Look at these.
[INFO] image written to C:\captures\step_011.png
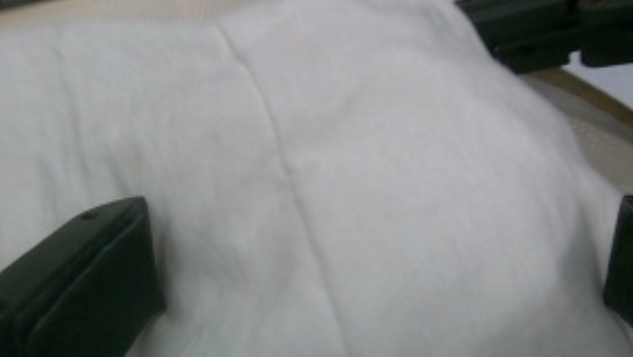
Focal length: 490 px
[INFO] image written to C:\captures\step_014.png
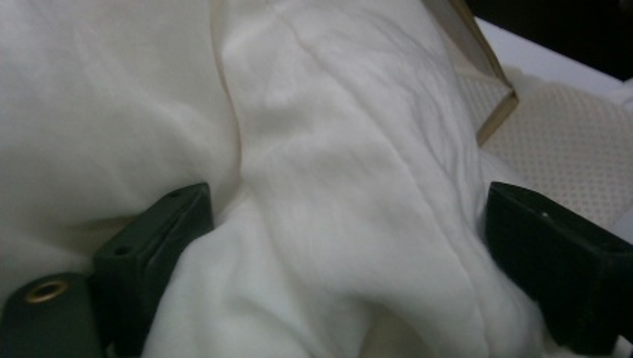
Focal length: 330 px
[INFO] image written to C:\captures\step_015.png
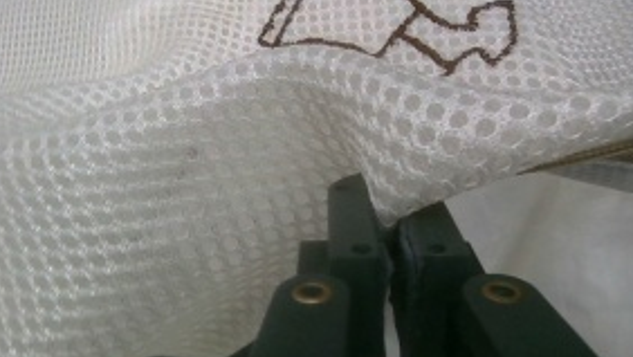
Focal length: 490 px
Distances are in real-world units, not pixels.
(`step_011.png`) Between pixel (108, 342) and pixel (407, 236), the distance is 5.4 centimeters.
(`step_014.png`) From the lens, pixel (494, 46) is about 28.8 centimeters away.
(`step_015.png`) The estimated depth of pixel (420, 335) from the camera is 7.8 centimeters.
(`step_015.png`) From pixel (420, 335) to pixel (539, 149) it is 3.8 centimeters.
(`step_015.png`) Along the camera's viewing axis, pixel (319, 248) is 8.9 centimeters out.
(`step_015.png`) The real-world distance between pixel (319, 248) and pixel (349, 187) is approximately 1.6 centimeters.
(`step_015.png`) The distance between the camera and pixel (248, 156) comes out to 10.7 centimeters.
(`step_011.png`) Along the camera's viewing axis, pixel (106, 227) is 8.5 centimeters out.
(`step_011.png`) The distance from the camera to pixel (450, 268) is 8.6 centimeters.
